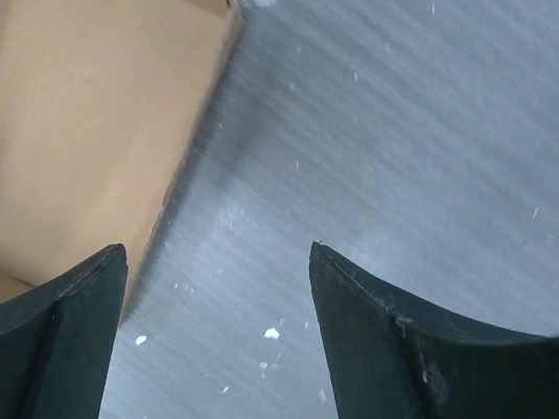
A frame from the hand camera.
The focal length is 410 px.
Looking down the gripper's axis, how far ahead of the tips is the cardboard @ 56,68 in inches? Round it.
7
Gripper needs to go left or right to reach the cardboard @ 56,68?
left
